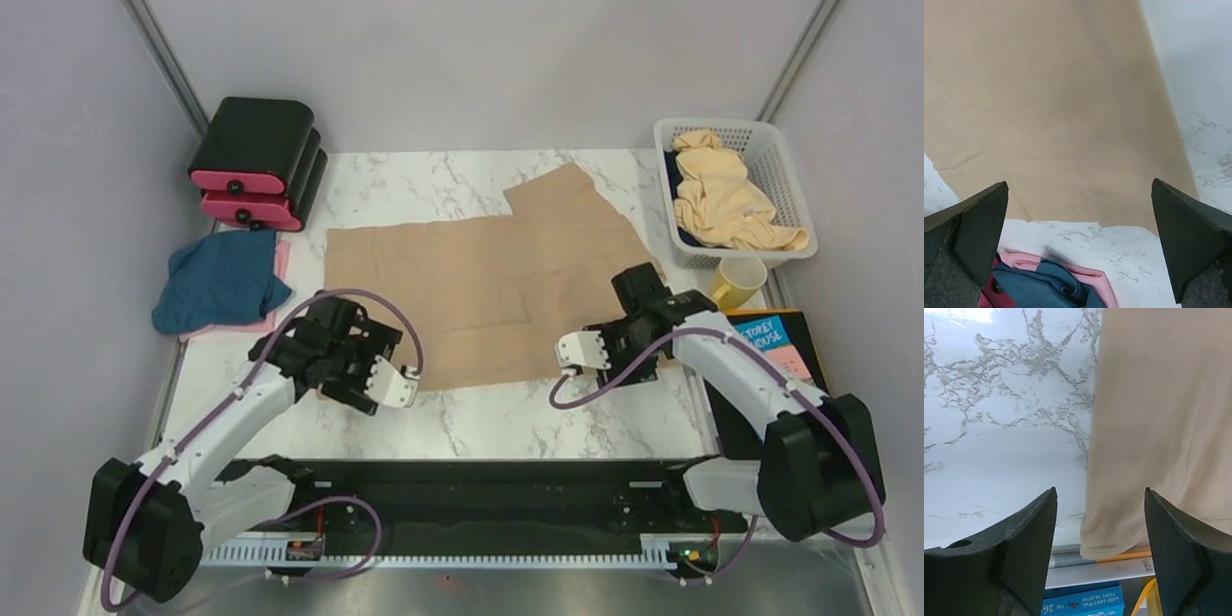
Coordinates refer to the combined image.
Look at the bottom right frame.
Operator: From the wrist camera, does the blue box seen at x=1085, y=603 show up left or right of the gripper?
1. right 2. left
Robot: 2. left
